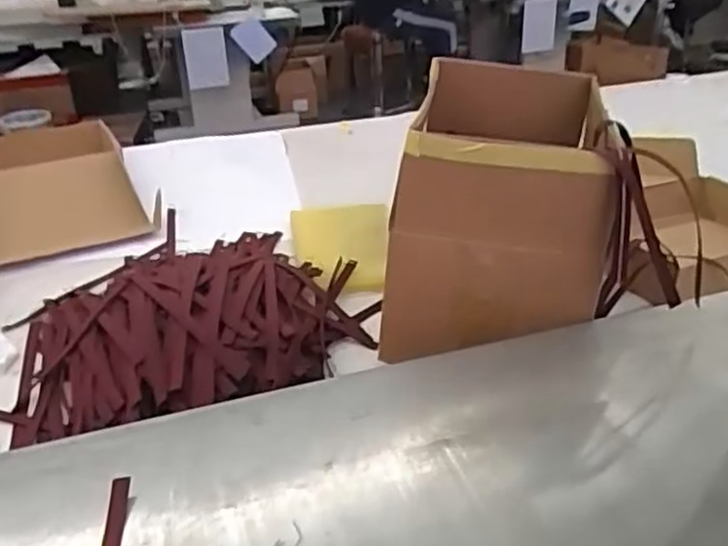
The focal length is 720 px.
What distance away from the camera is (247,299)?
1035mm

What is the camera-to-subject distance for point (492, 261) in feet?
2.824

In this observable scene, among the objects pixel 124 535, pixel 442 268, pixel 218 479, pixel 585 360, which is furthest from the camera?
pixel 442 268

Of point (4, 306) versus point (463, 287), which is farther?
point (4, 306)

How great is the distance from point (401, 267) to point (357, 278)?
10.69 inches

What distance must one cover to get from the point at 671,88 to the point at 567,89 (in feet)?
4.536

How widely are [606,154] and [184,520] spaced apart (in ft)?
1.808

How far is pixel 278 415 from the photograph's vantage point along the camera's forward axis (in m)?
0.724

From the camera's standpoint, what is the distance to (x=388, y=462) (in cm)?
66.8

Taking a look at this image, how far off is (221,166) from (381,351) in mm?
996

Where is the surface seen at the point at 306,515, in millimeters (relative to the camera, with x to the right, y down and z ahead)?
(-49, 208, 615)

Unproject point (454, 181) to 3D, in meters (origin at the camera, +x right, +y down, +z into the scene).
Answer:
(0.101, -0.102, 0.804)

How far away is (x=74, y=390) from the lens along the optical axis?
3.068 feet

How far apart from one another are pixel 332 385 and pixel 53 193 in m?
1.044

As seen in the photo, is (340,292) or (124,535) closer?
(124,535)

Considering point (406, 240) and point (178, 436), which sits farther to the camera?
point (406, 240)

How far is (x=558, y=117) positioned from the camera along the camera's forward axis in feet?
3.740

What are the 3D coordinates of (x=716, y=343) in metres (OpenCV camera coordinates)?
(0.391, 0.078, 0.807)

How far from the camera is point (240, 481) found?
2.151 ft

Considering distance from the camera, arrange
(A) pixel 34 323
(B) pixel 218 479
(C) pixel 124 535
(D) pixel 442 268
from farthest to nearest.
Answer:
(A) pixel 34 323
(D) pixel 442 268
(B) pixel 218 479
(C) pixel 124 535

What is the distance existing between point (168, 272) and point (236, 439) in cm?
43.7

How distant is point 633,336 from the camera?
0.814 metres

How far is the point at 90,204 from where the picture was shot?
1.522 meters
